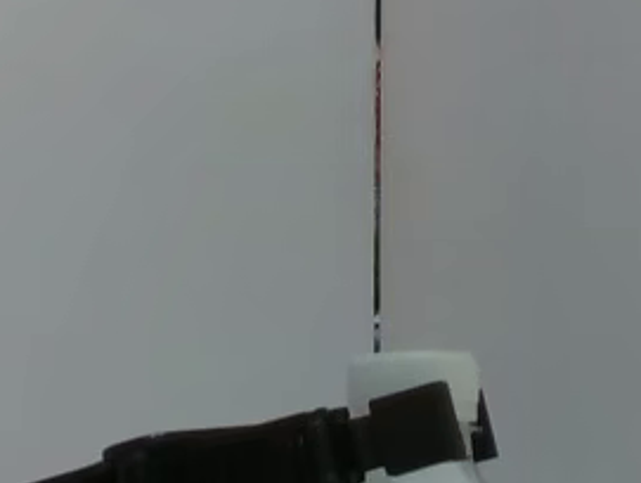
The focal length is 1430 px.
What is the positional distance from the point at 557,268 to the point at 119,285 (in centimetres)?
26.6

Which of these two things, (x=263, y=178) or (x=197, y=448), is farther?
(x=263, y=178)

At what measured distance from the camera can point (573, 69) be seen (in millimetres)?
772

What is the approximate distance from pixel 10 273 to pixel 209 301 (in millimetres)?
123

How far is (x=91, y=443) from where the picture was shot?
853mm

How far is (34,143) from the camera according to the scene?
85.0cm

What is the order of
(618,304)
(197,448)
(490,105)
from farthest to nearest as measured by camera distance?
(490,105)
(618,304)
(197,448)

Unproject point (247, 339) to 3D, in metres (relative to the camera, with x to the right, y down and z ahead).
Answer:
(-0.046, 0.062, 0.899)

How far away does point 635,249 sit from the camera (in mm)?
718

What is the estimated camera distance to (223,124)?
0.901m

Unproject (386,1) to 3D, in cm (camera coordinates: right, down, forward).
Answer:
(4.4, -16.0, 95.9)

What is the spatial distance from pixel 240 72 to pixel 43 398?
0.778 feet

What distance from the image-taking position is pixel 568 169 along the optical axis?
77.1 cm

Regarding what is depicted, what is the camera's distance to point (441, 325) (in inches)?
34.63

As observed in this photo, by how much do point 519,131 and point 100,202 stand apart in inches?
9.96

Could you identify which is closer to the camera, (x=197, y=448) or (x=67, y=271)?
(x=197, y=448)

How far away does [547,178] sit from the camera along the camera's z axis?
788 mm

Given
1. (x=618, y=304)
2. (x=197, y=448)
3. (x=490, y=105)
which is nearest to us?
(x=197, y=448)

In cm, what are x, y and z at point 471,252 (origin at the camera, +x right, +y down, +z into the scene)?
(9.0, 0.6, 85.1)

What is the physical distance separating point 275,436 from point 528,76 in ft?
1.559

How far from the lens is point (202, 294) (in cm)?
88.9

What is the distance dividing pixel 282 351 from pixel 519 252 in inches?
7.15

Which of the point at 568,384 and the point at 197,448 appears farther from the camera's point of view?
the point at 568,384
